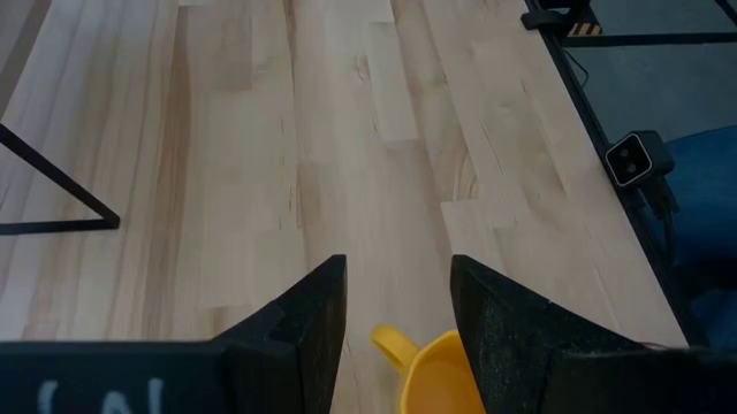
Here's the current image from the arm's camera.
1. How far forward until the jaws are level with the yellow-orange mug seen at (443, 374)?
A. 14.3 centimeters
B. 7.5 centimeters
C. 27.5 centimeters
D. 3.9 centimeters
A.
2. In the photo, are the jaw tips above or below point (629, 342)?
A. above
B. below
A.
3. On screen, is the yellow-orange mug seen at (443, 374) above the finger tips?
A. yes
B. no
B.
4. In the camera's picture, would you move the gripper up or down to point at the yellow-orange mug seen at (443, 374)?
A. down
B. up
A.
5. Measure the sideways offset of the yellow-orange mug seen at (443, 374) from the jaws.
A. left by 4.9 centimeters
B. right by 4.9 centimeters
B.
